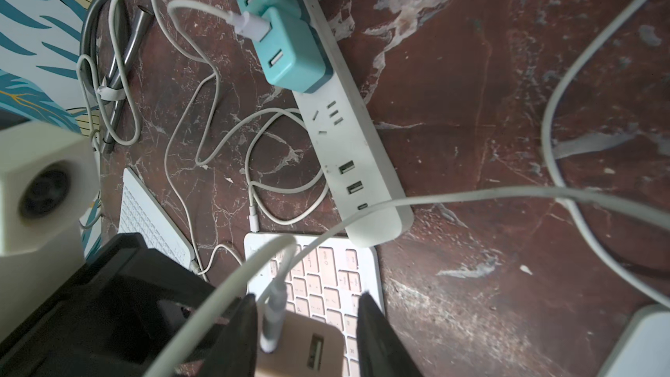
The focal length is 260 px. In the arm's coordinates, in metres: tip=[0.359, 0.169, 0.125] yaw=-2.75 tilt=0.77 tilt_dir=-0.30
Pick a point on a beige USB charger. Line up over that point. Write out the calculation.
Beige USB charger: pixel (301, 360)
Going straight down, the gripper lands at: (390, 242)
Error right in the image ≈ -0.008 m
Error up in the image ≈ -0.026 m
Image right, in the arm's axes = (cos(yaw), sin(yaw)) = (cos(-2.75), sin(-2.75)) = (-0.924, -0.382)
Image up, in the arm's axes = (-sin(yaw), cos(yaw)) = (0.382, -0.924)
Move = error right × image right + error up × image up = -0.008 × (-0.924, -0.382) + (-0.026) × (0.382, -0.924) = (-0.003, 0.027) m
New position = tip + move = (0.359, 0.169) + (-0.003, 0.027) = (0.356, 0.196) m
Distance to move = √((-0.003)² + 0.027²) = 0.027 m
Lined up before moving (within 0.02 m)? 0.027 ≥ 0.02, so no
